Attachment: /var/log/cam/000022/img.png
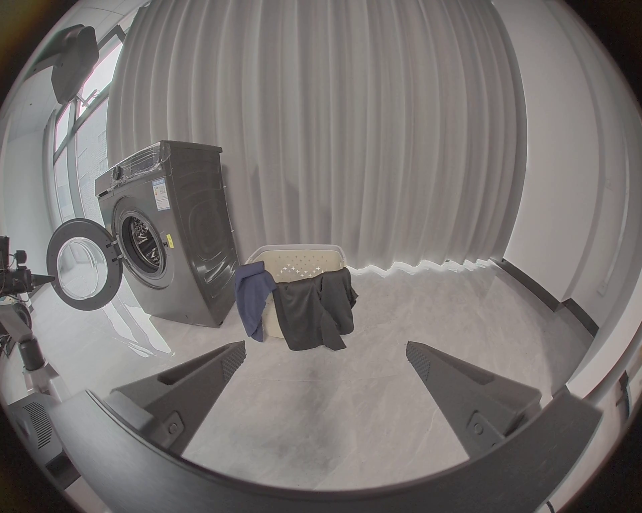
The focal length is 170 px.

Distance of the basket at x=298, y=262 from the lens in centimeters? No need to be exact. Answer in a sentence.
The distance from the camera to the basket at x=298, y=262 is 81 centimeters.

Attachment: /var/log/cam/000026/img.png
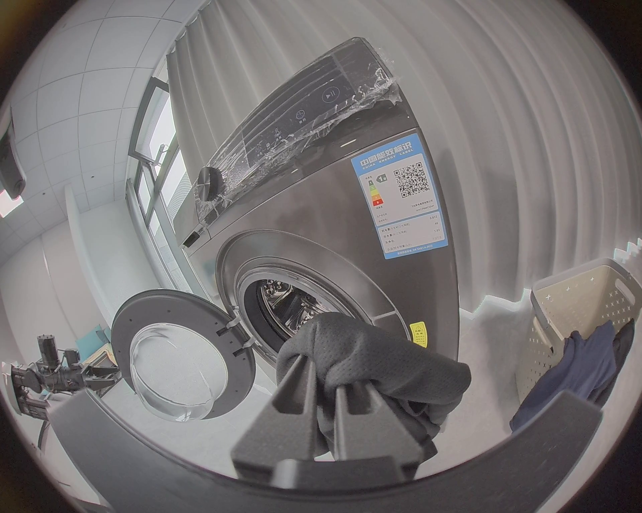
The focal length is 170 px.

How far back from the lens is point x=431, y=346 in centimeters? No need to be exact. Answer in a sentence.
The depth at point x=431, y=346 is 20 centimeters.

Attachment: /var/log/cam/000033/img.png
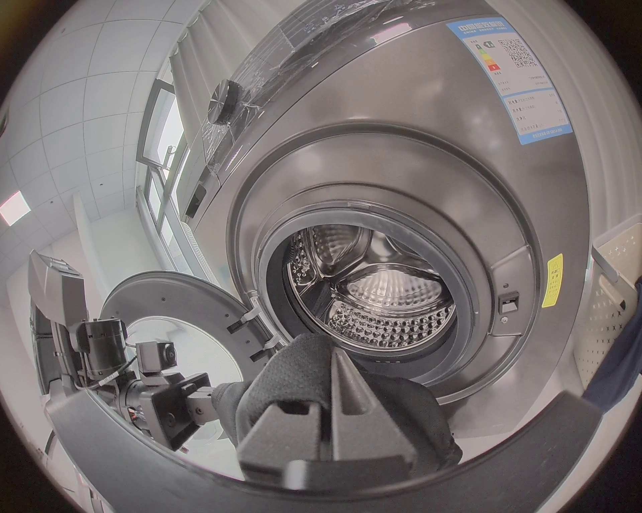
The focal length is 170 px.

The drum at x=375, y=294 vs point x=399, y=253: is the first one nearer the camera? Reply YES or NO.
NO

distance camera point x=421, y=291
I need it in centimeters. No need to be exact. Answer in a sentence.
Relative to the camera, point x=421, y=291 sits at a depth of 45 centimeters.

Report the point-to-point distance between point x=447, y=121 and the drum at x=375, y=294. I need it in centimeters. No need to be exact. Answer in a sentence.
The real-world distance between point x=447, y=121 and the drum at x=375, y=294 is approximately 50 centimeters.

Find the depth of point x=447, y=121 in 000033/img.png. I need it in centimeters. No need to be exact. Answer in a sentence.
The estimated depth of point x=447, y=121 in 000033/img.png from the camera is 9 centimeters.

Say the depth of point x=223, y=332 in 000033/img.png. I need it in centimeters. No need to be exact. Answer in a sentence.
The depth of point x=223, y=332 in 000033/img.png is 29 centimeters.

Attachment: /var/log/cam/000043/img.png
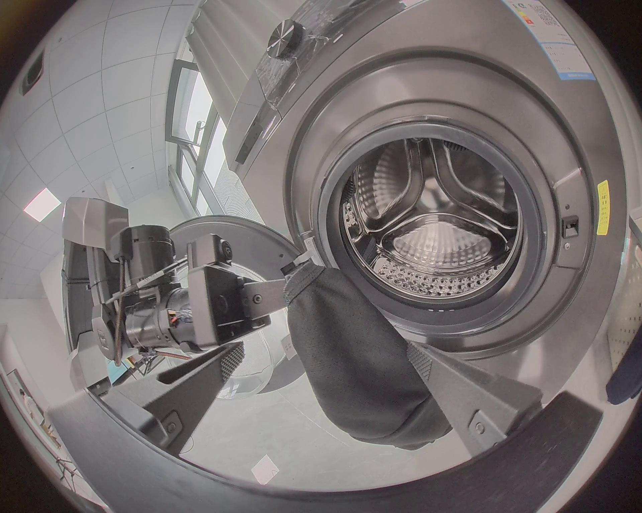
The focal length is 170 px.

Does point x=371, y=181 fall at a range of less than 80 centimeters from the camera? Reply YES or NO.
YES

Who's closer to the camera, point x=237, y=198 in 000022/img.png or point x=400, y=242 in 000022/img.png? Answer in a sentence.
Of point x=400, y=242 in 000022/img.png and point x=237, y=198 in 000022/img.png, the one nearer the lens is point x=237, y=198 in 000022/img.png.

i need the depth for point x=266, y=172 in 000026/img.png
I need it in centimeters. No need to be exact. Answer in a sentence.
The camera sees point x=266, y=172 in 000026/img.png at a depth of 19 centimeters.

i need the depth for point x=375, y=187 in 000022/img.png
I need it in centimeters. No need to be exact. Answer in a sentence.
The camera sees point x=375, y=187 in 000022/img.png at a depth of 97 centimeters.

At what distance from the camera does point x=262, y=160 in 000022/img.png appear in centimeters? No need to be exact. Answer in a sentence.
Measured from the camera, point x=262, y=160 in 000022/img.png is 87 centimeters away.

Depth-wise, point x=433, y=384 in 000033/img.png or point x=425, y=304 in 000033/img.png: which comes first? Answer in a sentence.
Comparing point x=433, y=384 in 000033/img.png with point x=425, y=304 in 000033/img.png, the nearer to the camera is point x=433, y=384 in 000033/img.png.

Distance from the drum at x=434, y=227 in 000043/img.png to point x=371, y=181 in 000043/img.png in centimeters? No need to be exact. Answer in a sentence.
A straight line from point x=371, y=181 in 000043/img.png to the drum at x=434, y=227 in 000043/img.png would be 23 centimeters long.

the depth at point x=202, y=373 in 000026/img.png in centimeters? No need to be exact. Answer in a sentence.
The distance from the camera to point x=202, y=373 in 000026/img.png is 36 centimeters.

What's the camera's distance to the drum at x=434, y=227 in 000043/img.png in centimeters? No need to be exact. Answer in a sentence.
Relative to the camera, the drum at x=434, y=227 in 000043/img.png sits at a depth of 43 centimeters.

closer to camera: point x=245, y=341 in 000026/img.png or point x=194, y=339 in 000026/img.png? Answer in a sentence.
Comparing point x=245, y=341 in 000026/img.png and point x=194, y=339 in 000026/img.png, the smaller distance from the camera belongs to point x=194, y=339 in 000026/img.png.

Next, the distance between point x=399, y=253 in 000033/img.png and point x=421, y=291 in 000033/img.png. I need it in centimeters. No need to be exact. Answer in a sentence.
The estimated distance from point x=421, y=291 in 000033/img.png to point x=399, y=253 in 000033/img.png is 14 centimeters.

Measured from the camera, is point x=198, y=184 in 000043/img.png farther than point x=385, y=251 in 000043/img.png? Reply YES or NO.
YES

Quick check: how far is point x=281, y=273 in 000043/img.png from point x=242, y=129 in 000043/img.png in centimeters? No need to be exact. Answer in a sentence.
distance from point x=281, y=273 in 000043/img.png to point x=242, y=129 in 000043/img.png is roughly 28 centimeters

